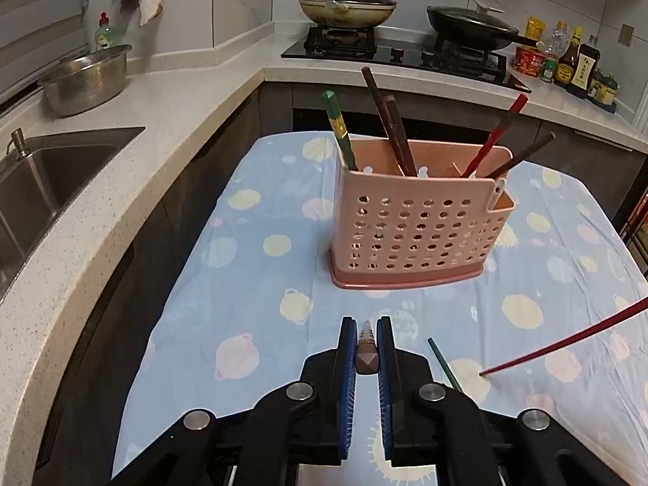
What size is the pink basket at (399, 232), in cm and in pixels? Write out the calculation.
Physical size: about 15.8 cm
Edges: (419, 287), (426, 141)
Size in the image = sqrt((426 - 419)^2 + (287 - 141)^2) = 146 px
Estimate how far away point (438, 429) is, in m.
0.064
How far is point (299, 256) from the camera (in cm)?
37.8
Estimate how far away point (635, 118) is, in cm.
91.6
